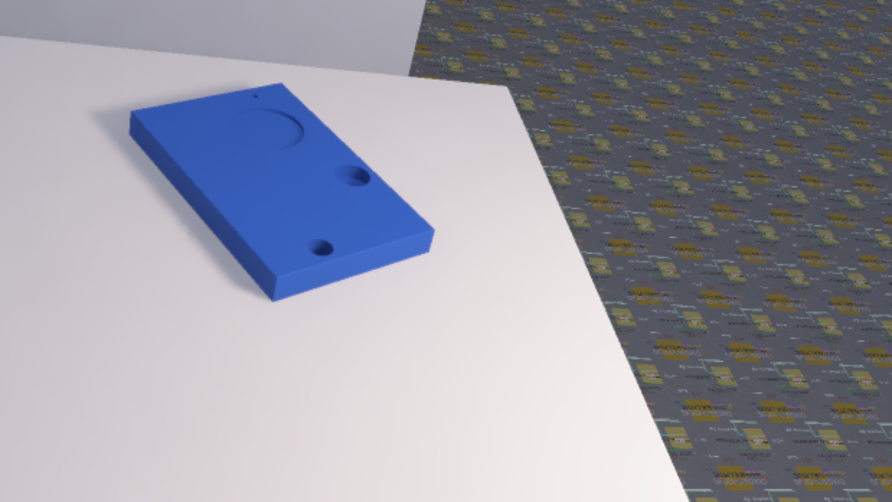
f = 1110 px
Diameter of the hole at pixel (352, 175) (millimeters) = 25
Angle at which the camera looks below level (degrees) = 37
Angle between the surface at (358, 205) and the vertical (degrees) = 90
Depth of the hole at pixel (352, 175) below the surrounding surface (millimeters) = 10
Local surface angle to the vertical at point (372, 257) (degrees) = 1
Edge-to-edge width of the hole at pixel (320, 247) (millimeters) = 16
